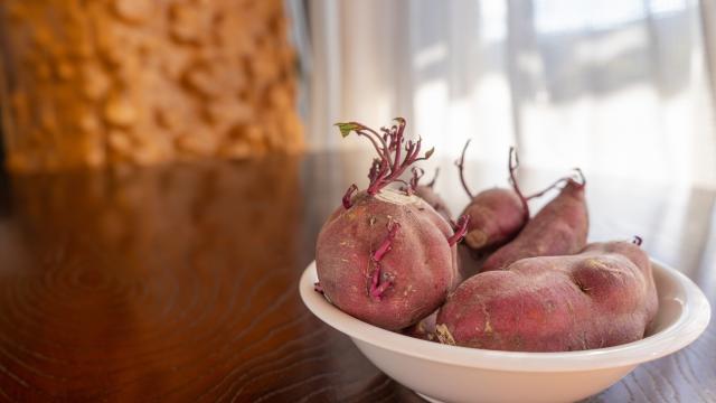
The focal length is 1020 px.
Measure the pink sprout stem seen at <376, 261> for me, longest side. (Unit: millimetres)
approx. 48 mm
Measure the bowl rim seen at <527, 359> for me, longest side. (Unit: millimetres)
approx. 228 mm
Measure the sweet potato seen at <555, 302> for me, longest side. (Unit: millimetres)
approx. 134 mm
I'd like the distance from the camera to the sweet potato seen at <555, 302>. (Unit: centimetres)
approx. 61.5 cm
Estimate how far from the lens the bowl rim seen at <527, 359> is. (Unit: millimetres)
approx. 577 mm
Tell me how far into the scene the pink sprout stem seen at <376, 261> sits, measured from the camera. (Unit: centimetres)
approx. 62.1 cm
